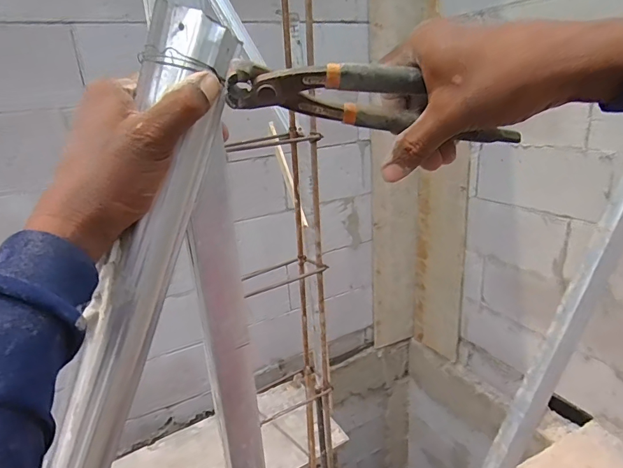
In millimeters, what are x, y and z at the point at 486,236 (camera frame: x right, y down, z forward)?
(604, 10, 1450)

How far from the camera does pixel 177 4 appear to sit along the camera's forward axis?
269 millimetres

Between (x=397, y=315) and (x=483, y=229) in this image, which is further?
(x=397, y=315)

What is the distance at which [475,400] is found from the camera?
1639mm

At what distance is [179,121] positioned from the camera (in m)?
0.255

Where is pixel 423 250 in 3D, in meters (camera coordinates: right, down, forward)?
(0.450, 0.068, 1.691)

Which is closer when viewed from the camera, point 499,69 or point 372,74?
point 499,69

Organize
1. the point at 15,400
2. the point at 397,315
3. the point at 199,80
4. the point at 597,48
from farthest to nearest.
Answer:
1. the point at 397,315
2. the point at 199,80
3. the point at 597,48
4. the point at 15,400

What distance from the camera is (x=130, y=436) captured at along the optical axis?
4.566ft

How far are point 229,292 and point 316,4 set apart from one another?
1305mm

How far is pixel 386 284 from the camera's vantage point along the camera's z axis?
173.1 centimetres

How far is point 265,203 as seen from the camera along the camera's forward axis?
136.5 centimetres

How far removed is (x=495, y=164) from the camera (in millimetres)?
1341

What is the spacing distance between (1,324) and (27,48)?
1.064 meters

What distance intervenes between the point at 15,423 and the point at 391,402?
186.0 cm

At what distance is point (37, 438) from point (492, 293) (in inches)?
58.46

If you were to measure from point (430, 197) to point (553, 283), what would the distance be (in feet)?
1.741

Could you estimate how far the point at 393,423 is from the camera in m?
1.883

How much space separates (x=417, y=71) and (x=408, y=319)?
1632mm

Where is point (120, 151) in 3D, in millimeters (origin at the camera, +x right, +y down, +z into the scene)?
(-113, -49, 247)

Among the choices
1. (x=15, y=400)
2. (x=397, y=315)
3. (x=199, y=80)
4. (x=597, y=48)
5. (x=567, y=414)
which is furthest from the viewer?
(x=397, y=315)

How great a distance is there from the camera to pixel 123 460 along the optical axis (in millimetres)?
1140
